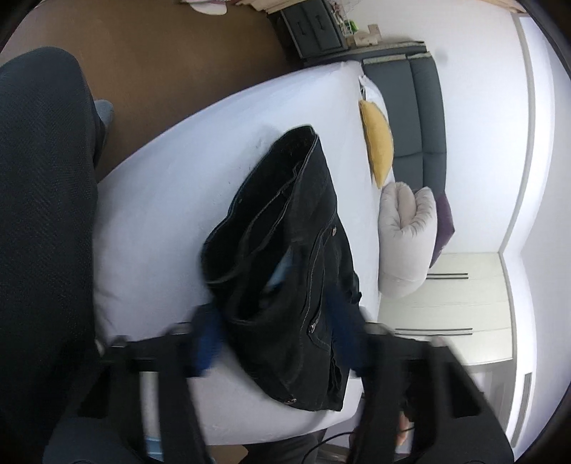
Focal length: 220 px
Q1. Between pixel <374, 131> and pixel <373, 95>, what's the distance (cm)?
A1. 71.5

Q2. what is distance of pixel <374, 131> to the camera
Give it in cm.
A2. 99.2

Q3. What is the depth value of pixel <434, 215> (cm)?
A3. 138.6

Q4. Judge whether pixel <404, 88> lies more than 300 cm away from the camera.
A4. no

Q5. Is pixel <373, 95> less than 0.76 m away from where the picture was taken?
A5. no

